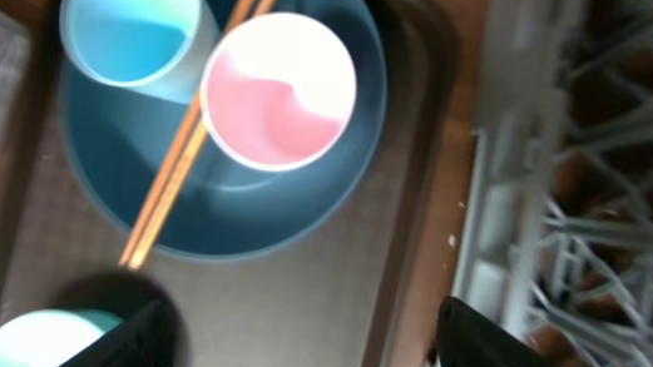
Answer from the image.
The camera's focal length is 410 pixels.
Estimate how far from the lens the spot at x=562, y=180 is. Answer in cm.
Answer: 26.2 cm
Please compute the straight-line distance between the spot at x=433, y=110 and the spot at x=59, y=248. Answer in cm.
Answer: 28.8 cm
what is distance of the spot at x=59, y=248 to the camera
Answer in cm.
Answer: 28.9 cm
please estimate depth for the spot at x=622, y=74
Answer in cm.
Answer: 26.2 cm
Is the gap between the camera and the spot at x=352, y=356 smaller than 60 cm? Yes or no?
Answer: yes
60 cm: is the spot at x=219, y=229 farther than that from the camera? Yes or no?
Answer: no
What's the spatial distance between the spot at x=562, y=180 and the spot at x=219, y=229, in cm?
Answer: 21.8 cm
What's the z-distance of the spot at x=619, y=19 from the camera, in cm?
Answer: 26.1 cm
